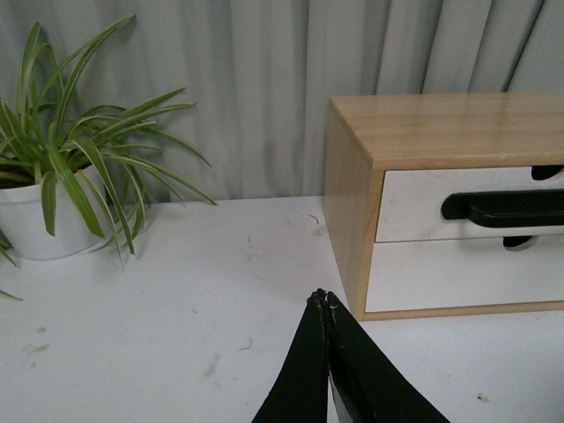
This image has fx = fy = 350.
Find: distance between gripper tips and the handle at x=539, y=207. I need it in meters.
approximately 0.320 m

